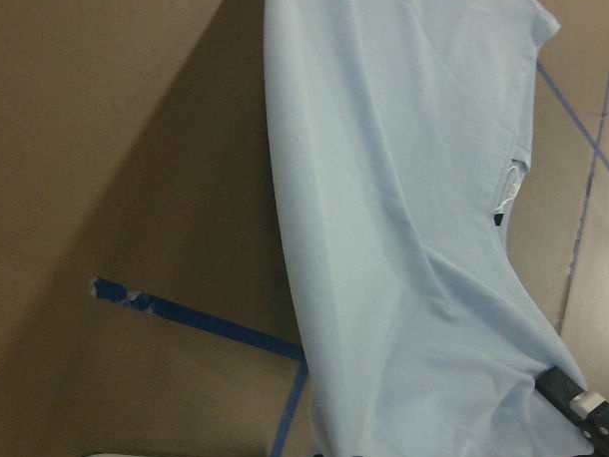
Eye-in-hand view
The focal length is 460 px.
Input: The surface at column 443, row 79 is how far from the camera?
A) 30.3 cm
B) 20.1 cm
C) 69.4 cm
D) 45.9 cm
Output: D
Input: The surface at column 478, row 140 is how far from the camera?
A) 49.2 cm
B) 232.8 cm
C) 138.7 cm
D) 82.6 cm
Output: A
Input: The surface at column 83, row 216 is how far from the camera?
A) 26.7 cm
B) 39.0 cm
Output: A
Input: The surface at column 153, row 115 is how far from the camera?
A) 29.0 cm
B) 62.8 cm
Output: A
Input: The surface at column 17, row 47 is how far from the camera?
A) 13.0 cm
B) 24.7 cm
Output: B
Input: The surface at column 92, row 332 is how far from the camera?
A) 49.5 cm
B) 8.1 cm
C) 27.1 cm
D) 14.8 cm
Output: C
